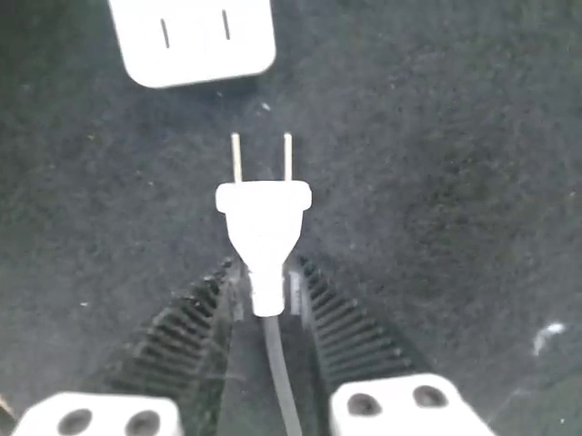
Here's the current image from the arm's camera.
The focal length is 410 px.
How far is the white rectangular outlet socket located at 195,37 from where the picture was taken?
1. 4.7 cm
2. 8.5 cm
2.
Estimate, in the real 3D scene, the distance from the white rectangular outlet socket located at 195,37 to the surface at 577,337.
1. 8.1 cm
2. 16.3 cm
2.
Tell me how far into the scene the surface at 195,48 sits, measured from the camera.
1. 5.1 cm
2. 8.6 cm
2.
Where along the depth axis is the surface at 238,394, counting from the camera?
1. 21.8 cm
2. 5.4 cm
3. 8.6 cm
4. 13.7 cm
4.
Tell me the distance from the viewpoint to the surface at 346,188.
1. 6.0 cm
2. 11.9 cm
2.
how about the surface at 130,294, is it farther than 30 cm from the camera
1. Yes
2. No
2.
